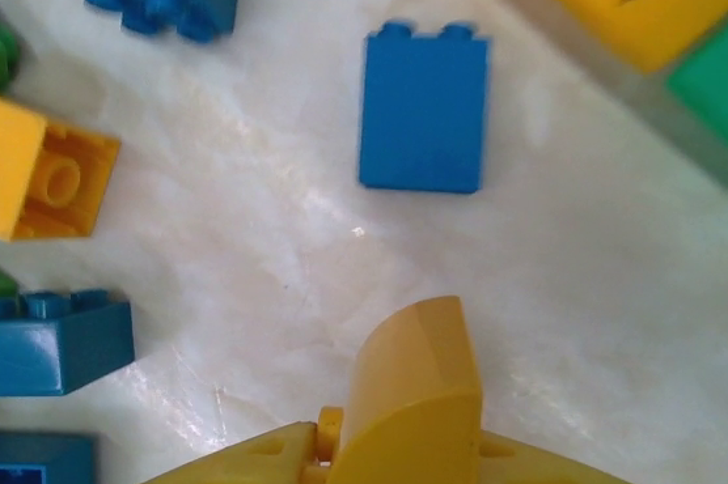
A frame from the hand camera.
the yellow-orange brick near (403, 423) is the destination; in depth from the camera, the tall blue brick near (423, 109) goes closer
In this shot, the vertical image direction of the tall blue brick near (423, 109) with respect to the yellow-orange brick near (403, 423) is up.
